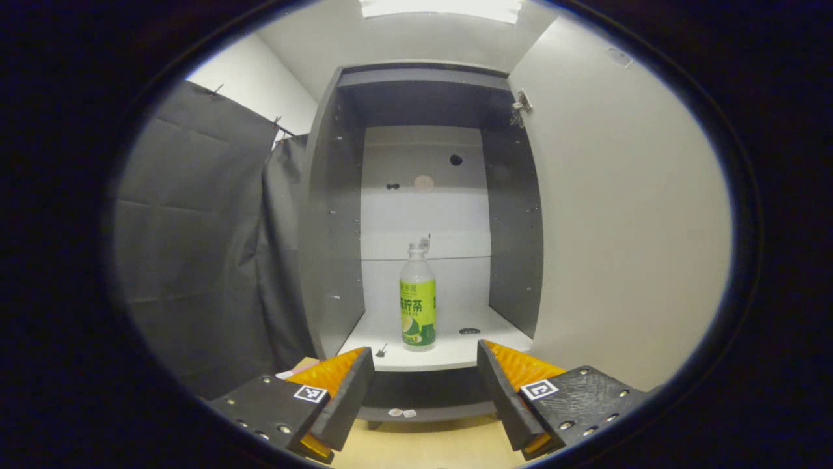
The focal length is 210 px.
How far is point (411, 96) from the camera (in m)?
0.393
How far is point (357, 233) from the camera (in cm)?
55.8
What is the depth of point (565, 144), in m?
0.220
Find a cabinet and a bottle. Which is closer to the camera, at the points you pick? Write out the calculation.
Cabinet: pixel (416, 215), depth ≈ 59.0 cm
Bottle: pixel (417, 303), depth ≈ 34.4 cm
Depths: 34.4 < 59.0
Closer: bottle
